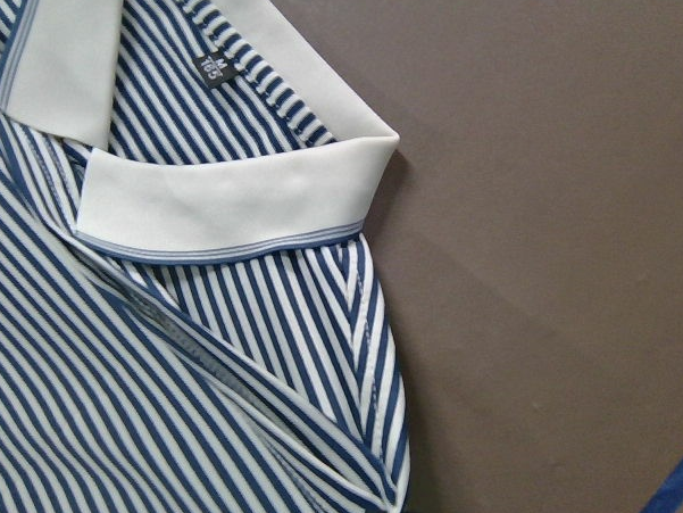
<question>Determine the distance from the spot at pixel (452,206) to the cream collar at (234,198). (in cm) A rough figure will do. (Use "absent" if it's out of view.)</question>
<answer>9 cm</answer>
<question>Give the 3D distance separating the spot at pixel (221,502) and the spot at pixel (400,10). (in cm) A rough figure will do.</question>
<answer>21 cm</answer>
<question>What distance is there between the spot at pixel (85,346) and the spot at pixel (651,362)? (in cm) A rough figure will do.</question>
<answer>23 cm</answer>
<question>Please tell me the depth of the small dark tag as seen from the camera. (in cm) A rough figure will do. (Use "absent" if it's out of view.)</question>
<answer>22 cm</answer>
